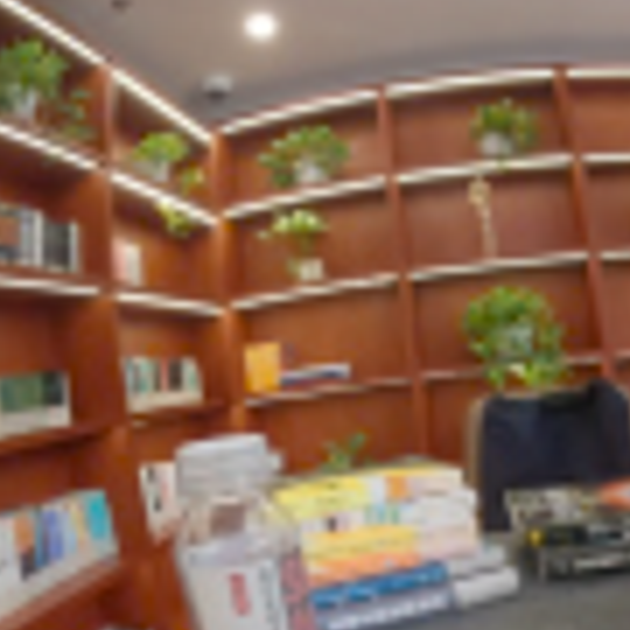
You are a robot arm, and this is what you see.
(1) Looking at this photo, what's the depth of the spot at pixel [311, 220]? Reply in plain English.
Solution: The camera is separated from the spot at pixel [311, 220] by 276.3 centimetres.
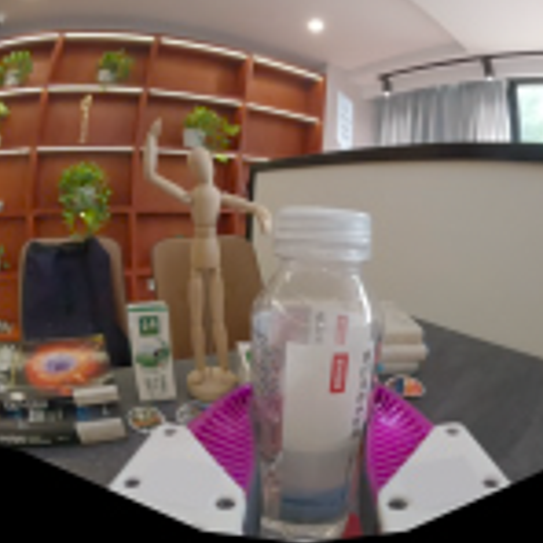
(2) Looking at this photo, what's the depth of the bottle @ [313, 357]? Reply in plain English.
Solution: The camera is separated from the bottle @ [313, 357] by 9.4 centimetres.
